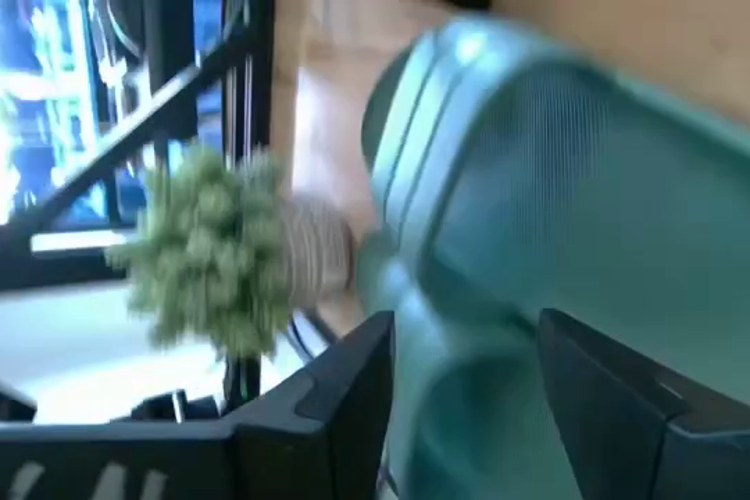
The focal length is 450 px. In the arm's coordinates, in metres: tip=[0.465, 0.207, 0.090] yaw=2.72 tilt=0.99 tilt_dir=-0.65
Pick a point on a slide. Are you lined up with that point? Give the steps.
Slide: pixel (588, 182)
Where the gripper would land if lowered straight down: (653, 283)
Gap right in the picture: about -0.019 m
Gap up in the picture: about 0.034 m
Picture right, in the arm's axes = (cos(yaw), sin(yaw)) = (cos(2.72), sin(2.72)) = (-0.912, 0.409)
Picture up, in the arm's axes = (-sin(yaw), cos(yaw)) = (-0.409, -0.912)
Move = gap right * picture right + gap up * picture up = -0.019 * (-0.912, 0.409) + 0.034 * (-0.409, -0.912) = (0.003, -0.039) m
Goal = tip + move = (0.465, 0.207) + (0.003, -0.039) = (0.468, 0.168) m
Distance to move = sqrt(0.003^2 + (-0.039)^2) = 0.039 m
Lined up (within 0.02 m)? 0.039 >= 0.02, so no
